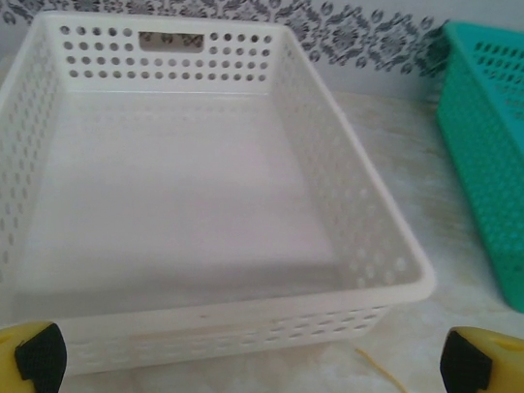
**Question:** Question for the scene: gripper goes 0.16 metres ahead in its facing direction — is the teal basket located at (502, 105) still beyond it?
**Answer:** Yes

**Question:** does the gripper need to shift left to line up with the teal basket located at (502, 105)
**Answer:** No

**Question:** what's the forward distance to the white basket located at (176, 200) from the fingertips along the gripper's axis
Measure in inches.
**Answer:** 8.8

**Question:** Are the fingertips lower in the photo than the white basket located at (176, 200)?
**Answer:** Yes

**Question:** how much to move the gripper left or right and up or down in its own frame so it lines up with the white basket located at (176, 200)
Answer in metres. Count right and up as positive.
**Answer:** (-0.064, -0.068)

